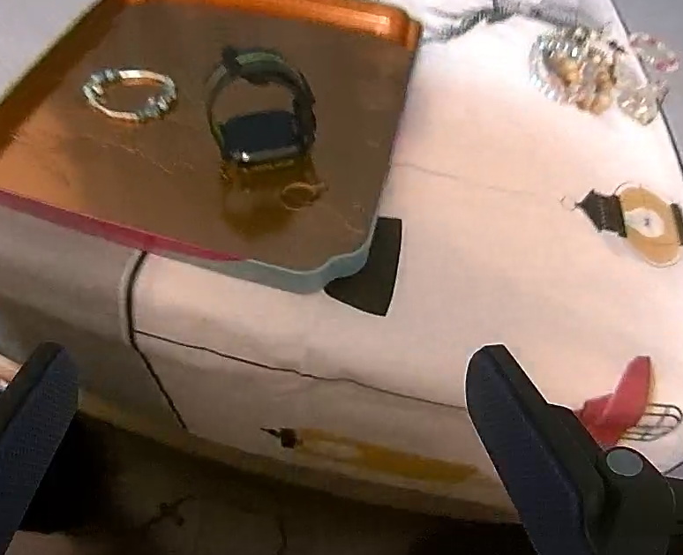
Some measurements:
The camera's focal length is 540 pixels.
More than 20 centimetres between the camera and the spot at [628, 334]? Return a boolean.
True
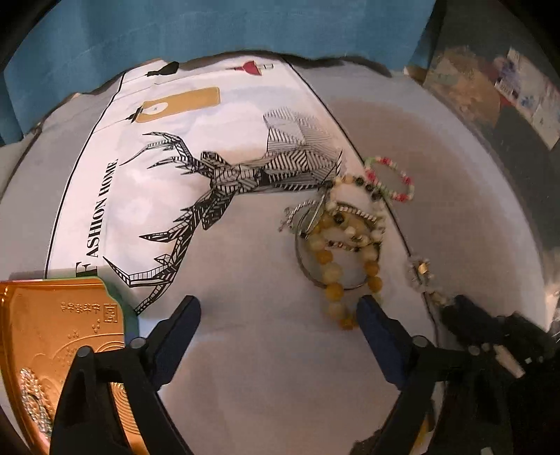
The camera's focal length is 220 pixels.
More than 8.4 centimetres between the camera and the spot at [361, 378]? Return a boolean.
True
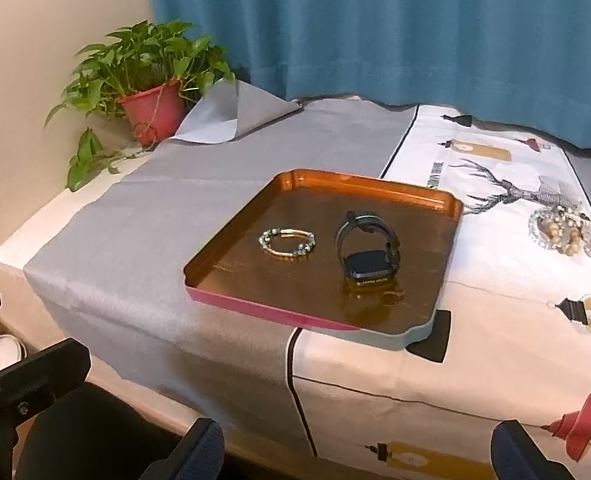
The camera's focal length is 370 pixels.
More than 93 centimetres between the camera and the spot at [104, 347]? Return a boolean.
False
